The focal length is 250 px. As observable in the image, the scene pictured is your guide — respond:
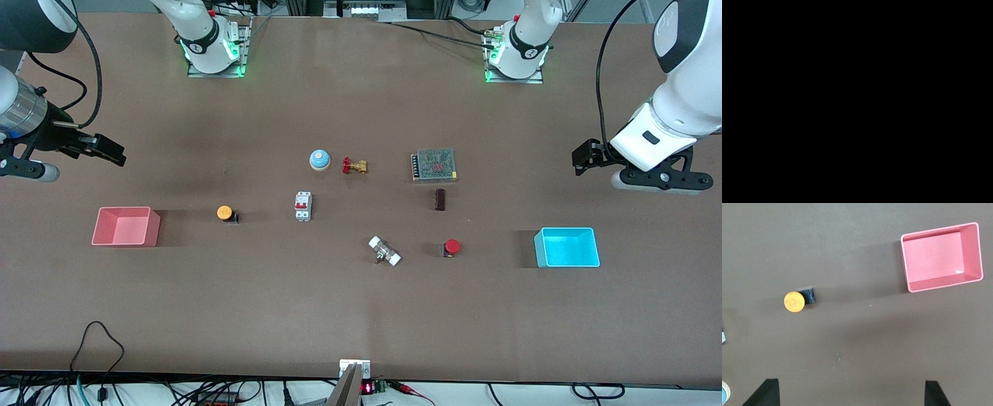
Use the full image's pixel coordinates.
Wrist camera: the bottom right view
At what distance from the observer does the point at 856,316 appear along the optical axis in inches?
21.60

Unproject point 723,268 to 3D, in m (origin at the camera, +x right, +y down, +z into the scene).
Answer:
(-0.283, -0.076, 0.536)

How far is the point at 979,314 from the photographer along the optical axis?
540 mm

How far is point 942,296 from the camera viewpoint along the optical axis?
534 mm

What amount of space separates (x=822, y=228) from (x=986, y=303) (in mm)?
391

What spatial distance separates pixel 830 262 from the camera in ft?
1.727

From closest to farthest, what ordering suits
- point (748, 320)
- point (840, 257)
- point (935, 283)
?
point (935, 283) < point (840, 257) < point (748, 320)

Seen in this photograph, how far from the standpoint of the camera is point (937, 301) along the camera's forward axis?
0.536m

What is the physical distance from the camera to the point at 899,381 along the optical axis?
22.76 inches

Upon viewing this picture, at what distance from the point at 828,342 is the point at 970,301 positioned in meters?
0.329

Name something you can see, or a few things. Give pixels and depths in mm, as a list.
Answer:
- pink box (941, 257): 513 mm
- yellow button (794, 301): 465 mm

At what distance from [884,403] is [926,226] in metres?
0.413

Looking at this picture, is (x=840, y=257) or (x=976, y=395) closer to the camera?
(x=840, y=257)

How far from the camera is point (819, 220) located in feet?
1.672

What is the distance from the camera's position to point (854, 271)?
1.735 feet

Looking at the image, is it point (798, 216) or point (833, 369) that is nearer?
point (798, 216)

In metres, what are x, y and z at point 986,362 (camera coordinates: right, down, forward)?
(0.301, 0.136, 0.562)

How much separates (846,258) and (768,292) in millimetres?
185
